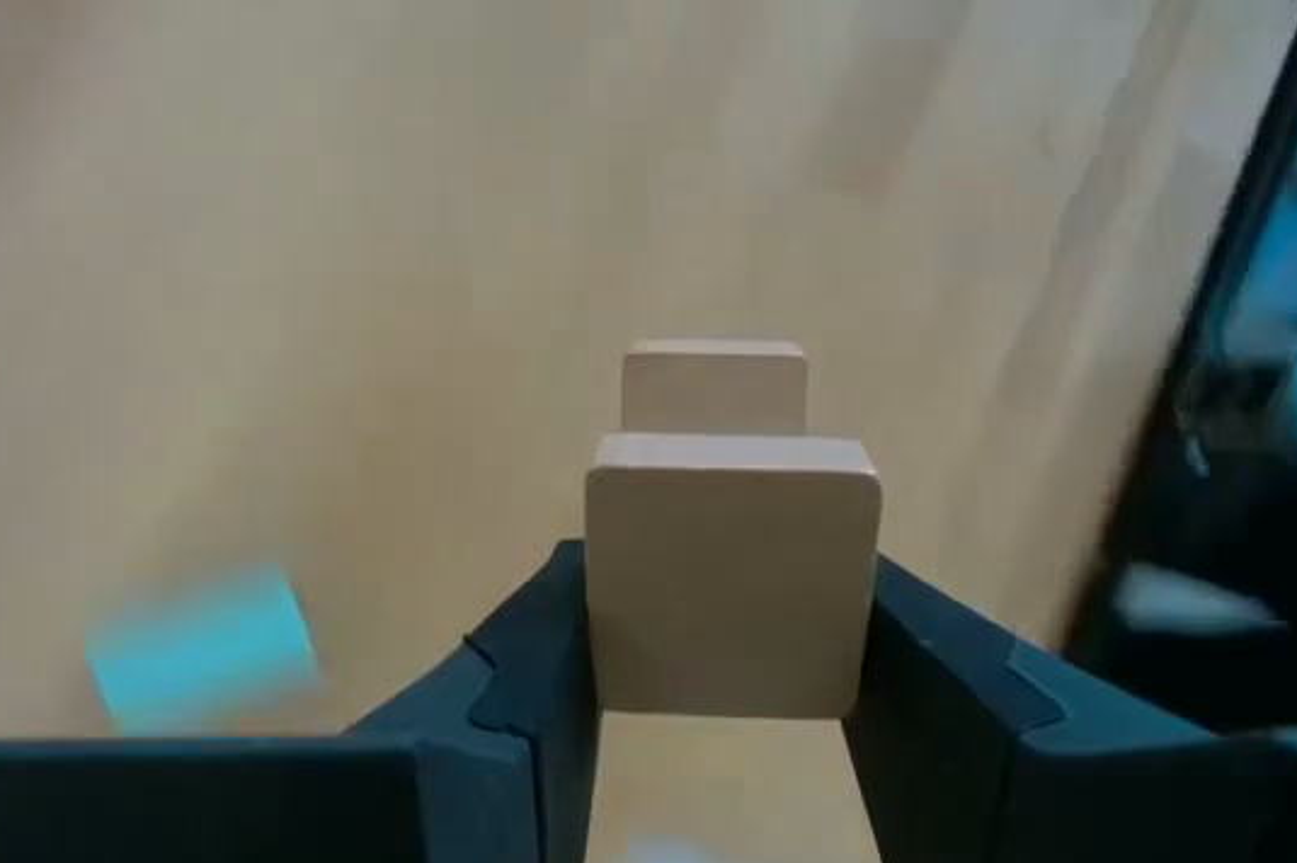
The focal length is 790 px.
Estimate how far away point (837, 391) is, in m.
0.351
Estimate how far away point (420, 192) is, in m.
0.291
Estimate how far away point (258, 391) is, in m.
0.271
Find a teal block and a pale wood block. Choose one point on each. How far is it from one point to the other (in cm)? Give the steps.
Teal block: pixel (204, 653), depth ≈ 26.5 cm
Pale wood block: pixel (728, 570), depth ≈ 8.8 cm
Offset across the image ≈ 16.7 cm
Depth offset = 26.5 − 8.8 = 17.7 cm
Distance = √(offset across the image² + depth offset²) = √(16.7² + 17.7²) = 24.3 cm
